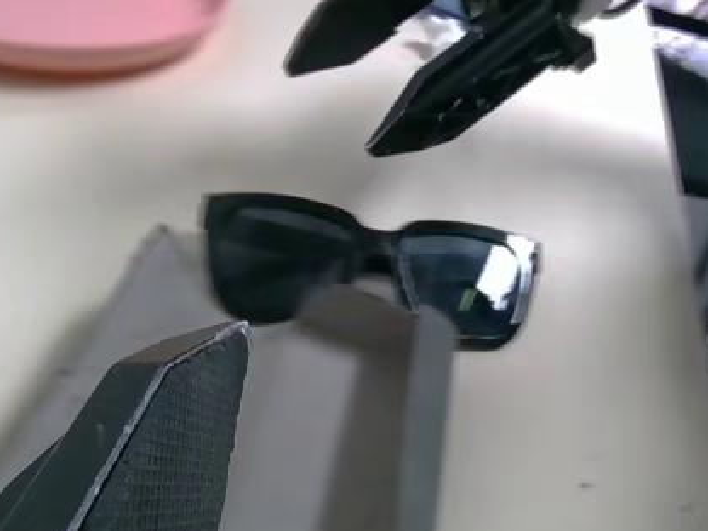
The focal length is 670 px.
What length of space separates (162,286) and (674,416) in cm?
20.9

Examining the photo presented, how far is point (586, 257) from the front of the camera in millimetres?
323

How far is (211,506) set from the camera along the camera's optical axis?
86 millimetres

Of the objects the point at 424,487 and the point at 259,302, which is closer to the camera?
the point at 424,487

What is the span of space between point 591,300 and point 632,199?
10.2cm

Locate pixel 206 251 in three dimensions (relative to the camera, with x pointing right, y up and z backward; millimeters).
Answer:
(-57, 6, -267)

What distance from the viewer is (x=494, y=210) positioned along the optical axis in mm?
338

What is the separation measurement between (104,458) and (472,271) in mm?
226

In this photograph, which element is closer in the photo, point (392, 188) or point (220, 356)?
point (220, 356)

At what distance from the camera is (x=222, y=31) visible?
435 millimetres

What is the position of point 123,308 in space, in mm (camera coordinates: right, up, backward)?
(-83, -16, -251)

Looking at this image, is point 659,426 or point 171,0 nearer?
point 659,426

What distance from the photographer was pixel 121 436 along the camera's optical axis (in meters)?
0.068

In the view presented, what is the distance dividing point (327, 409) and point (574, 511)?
3.62 inches

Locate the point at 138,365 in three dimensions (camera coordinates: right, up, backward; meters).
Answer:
(-0.025, -0.012, -0.080)

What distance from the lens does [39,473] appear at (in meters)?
0.066

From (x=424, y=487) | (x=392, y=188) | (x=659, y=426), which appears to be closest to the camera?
(x=424, y=487)

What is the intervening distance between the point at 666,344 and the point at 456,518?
139 mm

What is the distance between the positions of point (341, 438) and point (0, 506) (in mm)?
170

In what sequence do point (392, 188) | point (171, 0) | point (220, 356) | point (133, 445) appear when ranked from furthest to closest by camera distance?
point (171, 0) > point (392, 188) > point (220, 356) > point (133, 445)

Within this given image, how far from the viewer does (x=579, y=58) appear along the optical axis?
0.244m

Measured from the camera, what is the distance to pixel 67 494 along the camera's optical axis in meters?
0.062

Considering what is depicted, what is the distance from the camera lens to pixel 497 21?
23.4 centimetres
